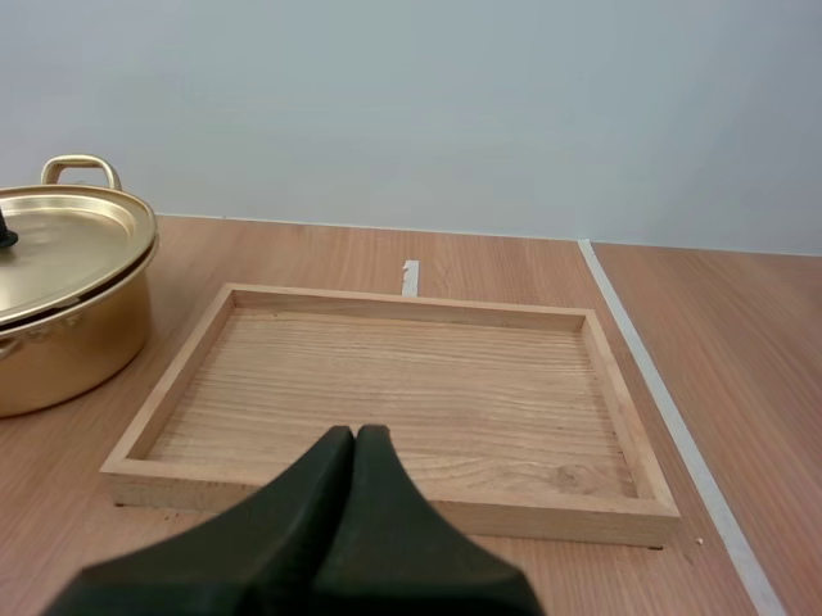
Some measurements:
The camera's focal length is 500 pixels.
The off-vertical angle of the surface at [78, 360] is 13 deg.
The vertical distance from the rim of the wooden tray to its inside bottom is 1.6 cm.
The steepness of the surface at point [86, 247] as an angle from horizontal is 10 deg.
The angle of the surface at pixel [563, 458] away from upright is 90 deg.
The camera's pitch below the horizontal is 35 deg.
